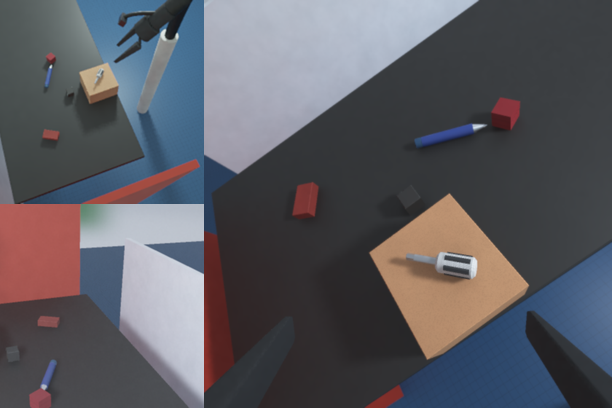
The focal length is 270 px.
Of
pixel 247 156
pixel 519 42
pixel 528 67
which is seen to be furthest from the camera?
pixel 247 156

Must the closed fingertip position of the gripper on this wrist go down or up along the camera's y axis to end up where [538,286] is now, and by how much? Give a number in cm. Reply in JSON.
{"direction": "down", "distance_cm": 4.9}

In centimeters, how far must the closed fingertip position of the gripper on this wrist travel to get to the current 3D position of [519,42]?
58.0

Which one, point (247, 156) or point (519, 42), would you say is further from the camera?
point (247, 156)

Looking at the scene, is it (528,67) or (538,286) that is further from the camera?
(528,67)

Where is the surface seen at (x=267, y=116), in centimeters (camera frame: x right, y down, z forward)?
(-38.7, -24.0, 73.2)

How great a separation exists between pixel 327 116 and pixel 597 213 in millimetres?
549

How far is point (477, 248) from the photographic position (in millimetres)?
297

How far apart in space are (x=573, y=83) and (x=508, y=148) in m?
0.156

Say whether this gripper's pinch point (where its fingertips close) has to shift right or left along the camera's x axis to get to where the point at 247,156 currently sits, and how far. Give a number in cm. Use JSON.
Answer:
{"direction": "left", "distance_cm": 47.8}

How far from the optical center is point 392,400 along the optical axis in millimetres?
1027

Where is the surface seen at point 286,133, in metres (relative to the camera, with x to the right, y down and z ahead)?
(-0.365, -0.212, 0.792)

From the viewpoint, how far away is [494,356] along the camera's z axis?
1078mm

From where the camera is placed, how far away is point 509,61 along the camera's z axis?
19.73 inches

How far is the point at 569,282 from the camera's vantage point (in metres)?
1.097

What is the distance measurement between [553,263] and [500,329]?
35.92 inches

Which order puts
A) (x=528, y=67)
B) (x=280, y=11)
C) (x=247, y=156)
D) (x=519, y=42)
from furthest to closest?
(x=247, y=156) → (x=280, y=11) → (x=519, y=42) → (x=528, y=67)

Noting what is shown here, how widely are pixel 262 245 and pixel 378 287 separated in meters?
0.265

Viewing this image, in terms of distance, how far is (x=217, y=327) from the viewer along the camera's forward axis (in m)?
0.581

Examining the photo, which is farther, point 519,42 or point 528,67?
point 519,42

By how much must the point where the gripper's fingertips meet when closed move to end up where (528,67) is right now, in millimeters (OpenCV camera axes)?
(218, -303, 360)

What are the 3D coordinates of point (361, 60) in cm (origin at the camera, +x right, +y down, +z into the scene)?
(-13.0, -40.2, 74.5)

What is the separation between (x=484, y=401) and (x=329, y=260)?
98.4cm

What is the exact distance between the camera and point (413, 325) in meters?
0.285

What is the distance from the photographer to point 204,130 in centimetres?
67.9

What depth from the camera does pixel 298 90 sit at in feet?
2.368

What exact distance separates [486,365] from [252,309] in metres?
0.972
